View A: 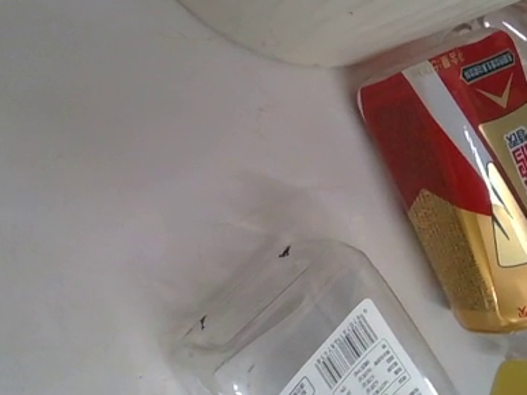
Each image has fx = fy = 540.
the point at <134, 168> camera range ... 9.1 inches
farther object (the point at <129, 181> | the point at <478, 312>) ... the point at <478, 312>
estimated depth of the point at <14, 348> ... 7.9 inches
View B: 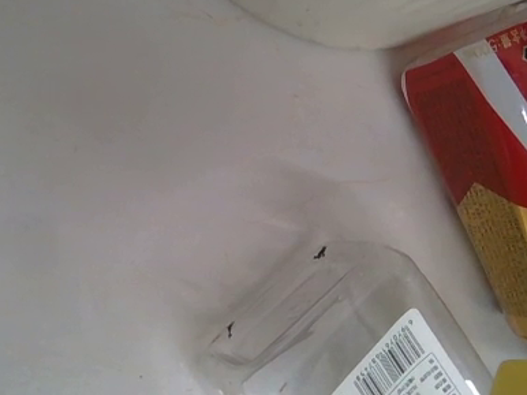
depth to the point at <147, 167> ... 8.3 inches
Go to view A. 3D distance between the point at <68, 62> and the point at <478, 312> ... 8.9 inches
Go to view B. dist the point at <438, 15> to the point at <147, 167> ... 5.1 inches
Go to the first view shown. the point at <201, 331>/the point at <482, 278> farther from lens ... the point at <482, 278>
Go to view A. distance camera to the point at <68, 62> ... 8.7 inches
